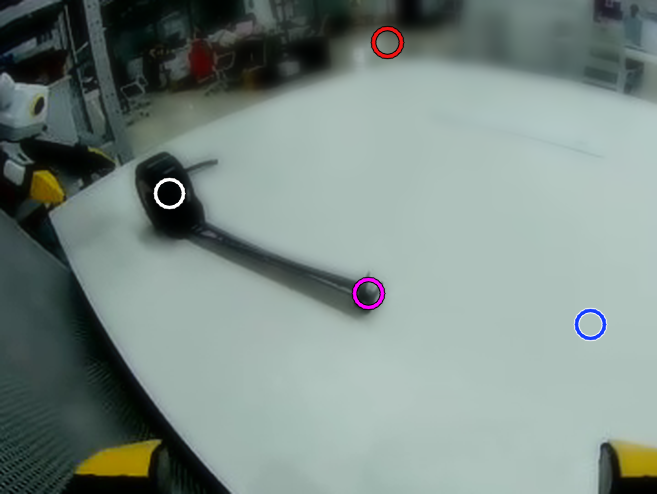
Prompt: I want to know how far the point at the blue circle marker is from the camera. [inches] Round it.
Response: 9 inches.

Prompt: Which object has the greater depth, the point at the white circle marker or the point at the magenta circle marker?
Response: The point at the white circle marker.

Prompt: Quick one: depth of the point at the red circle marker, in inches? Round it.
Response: 197 inches.

